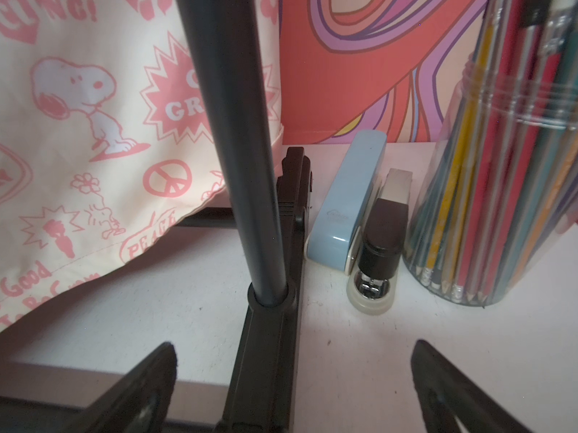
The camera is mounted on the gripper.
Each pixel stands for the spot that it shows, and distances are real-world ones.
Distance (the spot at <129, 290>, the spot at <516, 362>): 12in
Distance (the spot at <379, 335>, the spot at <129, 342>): 8in
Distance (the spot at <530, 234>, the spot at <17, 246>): 12in
